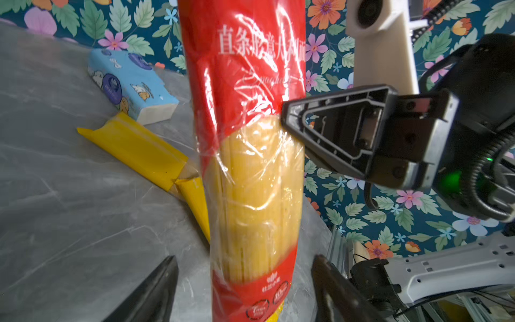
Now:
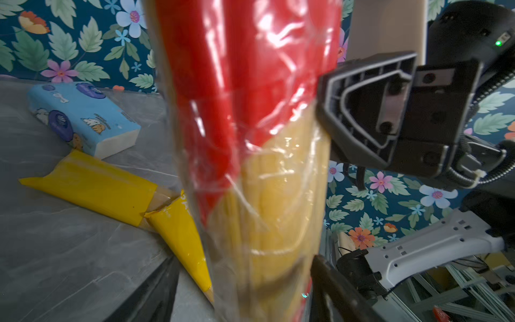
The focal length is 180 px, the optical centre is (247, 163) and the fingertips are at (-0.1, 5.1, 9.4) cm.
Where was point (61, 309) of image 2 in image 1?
[100, 246]
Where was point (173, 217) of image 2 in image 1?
[200, 188]
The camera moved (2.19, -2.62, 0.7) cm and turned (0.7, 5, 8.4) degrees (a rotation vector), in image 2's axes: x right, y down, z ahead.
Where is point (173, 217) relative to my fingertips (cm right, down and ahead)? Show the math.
Same point in image 1: (200, 188)
Lens distortion: small, but non-square pixels can throw off triangulation
Estimated depth ~ 30.4 cm
Right of the camera ~ -12.5 cm
Down from the camera ~ 8.6 cm
Offset = (right, down, depth) - fingertips = (-12.5, 8.6, 30.4) - (-0.1, 5.1, 9.4) = (-12.4, 3.5, 21.0) cm
Between the fingers? no
